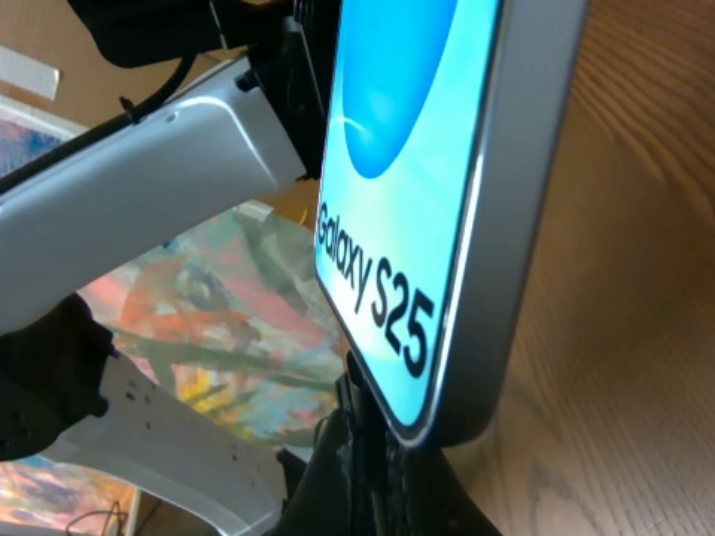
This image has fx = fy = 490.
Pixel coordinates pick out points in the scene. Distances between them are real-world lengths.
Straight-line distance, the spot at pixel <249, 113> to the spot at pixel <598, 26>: 45 cm.
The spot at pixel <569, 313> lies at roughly 41 cm from the camera.
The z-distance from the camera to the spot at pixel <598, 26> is 49 cm.
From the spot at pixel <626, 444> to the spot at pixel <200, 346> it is 98 cm.
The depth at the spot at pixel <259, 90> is 21 cm.
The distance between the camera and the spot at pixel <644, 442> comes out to 33 cm.
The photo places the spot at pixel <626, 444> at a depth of 34 cm.
